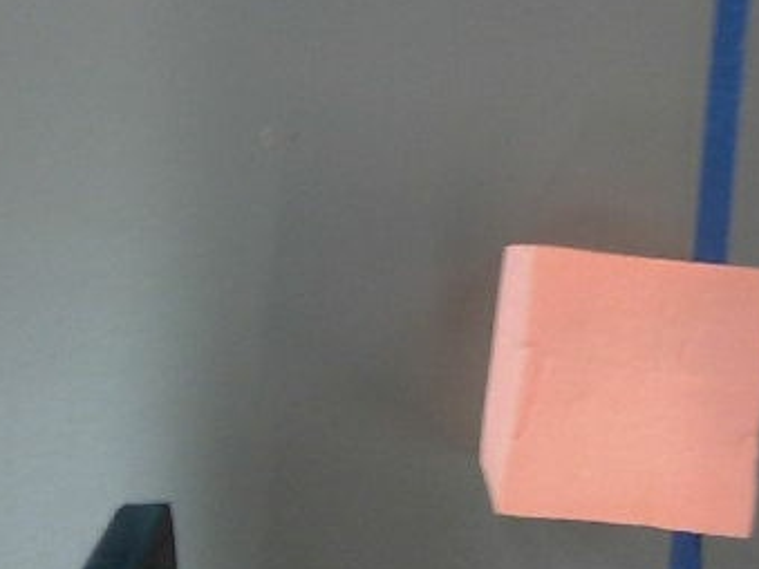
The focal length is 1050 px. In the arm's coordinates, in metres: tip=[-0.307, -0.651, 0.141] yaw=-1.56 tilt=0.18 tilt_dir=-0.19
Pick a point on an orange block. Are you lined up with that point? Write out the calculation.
Orange block: at (625, 408)
Spot straight below the gripper: (446, 395)
Gap right in the picture ≈ 0.040 m
Gap up in the picture ≈ 0.005 m
Picture right, in the arm's axes = (cos(yaw), sin(yaw)) = (cos(-1.56), sin(-1.56)) = (0.011, -1.000)
Picture up, in the arm's axes = (-sin(yaw), cos(yaw)) = (1.000, 0.011)
Move = gap right · picture right + gap up · picture up = 0.040 · (0.011, -1.000) + 0.005 · (1.000, 0.011) = (0.005, -0.040) m
Target = tip + move = (-0.307, -0.651) + (0.005, -0.040) = (-0.302, -0.691) m
Distance to move = √(0.005² + (-0.040)²) = 0.040 m
Lined up (within 0.02 m)? 0.040 ≥ 0.02, so no
